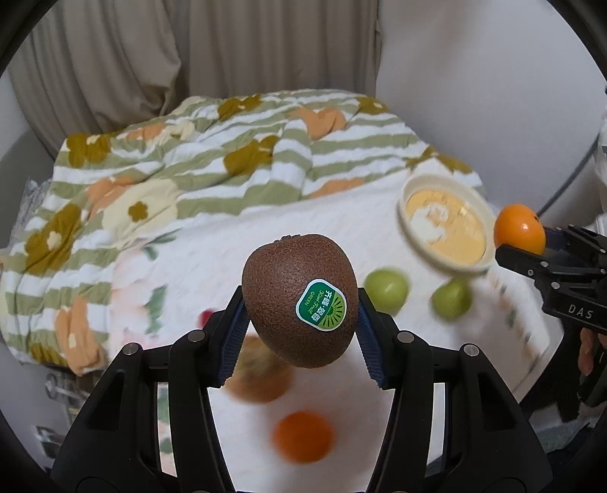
1. Looking at this photo, what's the depth of the spot at [205, 197]?
A: 34.8 centimetres B: 61.8 centimetres
B
2. Estimate the distance that separates the spot at [433, 316] and the spot at [436, 60].
A: 158.6 centimetres B: 105.3 centimetres C: 69.9 centimetres
B
3. Guess how far the spot at [379, 98] is from the lens.
A: 119.2 centimetres B: 55.6 centimetres
A
4. which one is more distant the spot at [436, 60] or the spot at [433, 316]
A: the spot at [436, 60] B: the spot at [433, 316]
A
